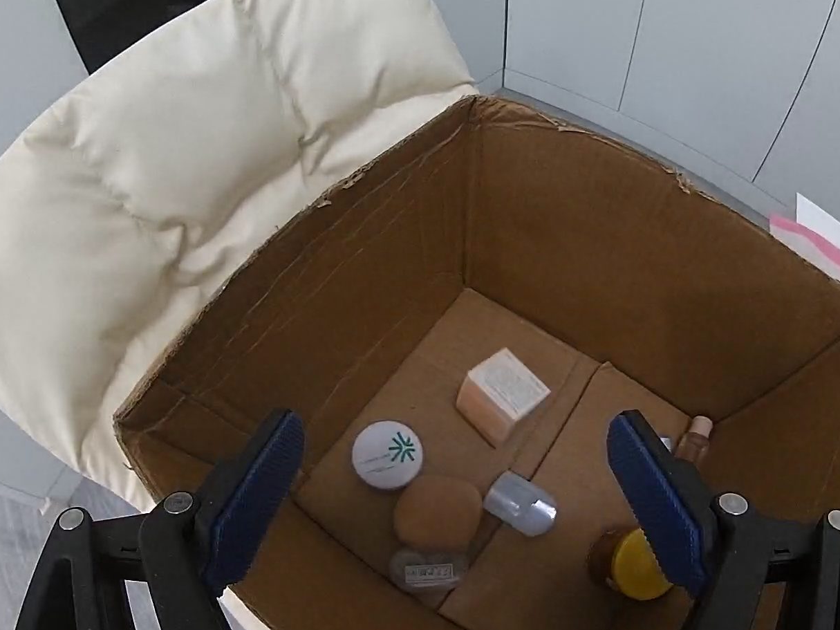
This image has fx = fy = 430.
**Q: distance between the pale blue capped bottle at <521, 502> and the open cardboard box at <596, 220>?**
8.5 inches.

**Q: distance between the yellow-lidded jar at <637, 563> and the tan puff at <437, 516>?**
6.1 inches.

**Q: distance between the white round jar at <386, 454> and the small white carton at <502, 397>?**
4.2 inches.

